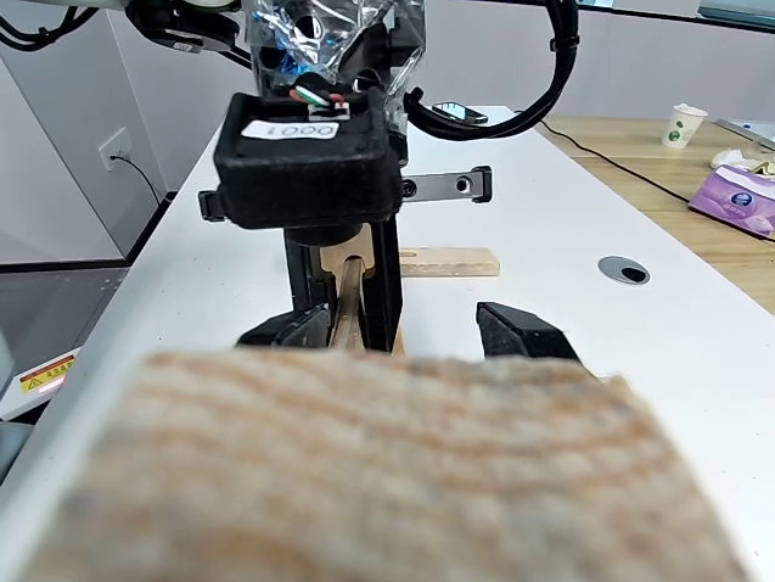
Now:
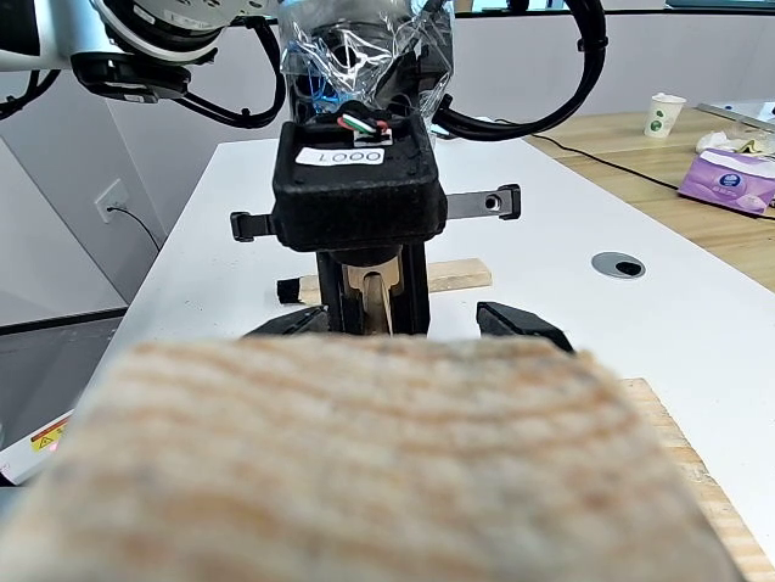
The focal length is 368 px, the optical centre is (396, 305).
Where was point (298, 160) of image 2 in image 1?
moved
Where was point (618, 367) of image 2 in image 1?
[613, 367]
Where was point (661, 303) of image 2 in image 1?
[660, 312]
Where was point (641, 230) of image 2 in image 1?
[649, 239]
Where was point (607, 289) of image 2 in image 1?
[610, 292]
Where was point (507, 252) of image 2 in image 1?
[517, 246]
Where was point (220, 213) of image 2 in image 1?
hidden
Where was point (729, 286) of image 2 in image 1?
[727, 302]
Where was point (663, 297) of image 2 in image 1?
[663, 306]
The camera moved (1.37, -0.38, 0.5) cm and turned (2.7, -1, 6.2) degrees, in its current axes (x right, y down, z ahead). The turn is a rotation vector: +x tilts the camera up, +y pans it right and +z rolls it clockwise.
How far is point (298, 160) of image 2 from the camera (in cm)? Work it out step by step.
Match in image 1: it moved, so can't triangulate
Depth by eye: about 11.9 cm
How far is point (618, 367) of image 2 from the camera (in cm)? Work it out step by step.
Match in image 1: (613, 367)
Lens distortion: small
With the camera's turn undone = (613, 367) rotated by (-2.7, 1, -6.2) degrees = (630, 361)
Disparity in x = 630 - 618 = 12 px
Pixels from centre = 630 - 396 = 234 px
Depth = (focal length * move right - pixels from centre * move ahead) / disparity = (368 * 1.37 - 234 * 0.5) / 12 = (504.16 - 117) / 12 = 387.16 / 12 = 32.3 cm
